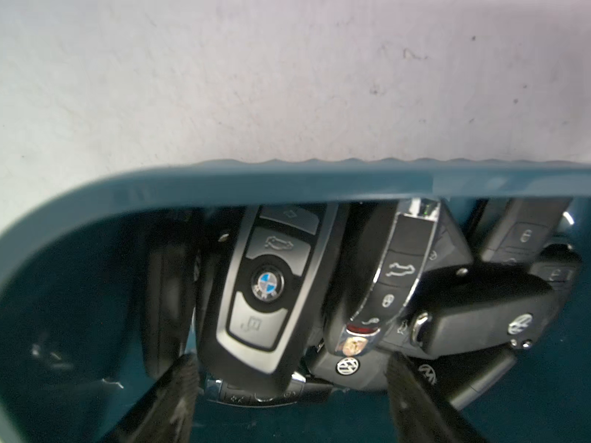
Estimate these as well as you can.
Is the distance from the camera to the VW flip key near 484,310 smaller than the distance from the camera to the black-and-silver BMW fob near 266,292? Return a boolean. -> False
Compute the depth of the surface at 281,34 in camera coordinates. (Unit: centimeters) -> Approximately 8.5 centimeters
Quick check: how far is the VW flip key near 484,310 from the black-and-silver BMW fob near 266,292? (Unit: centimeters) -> Approximately 9.8 centimeters
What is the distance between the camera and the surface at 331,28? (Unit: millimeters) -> Approximately 87 millimeters
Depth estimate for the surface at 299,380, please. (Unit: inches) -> Approximately 5.5 inches
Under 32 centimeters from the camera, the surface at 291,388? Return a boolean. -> True
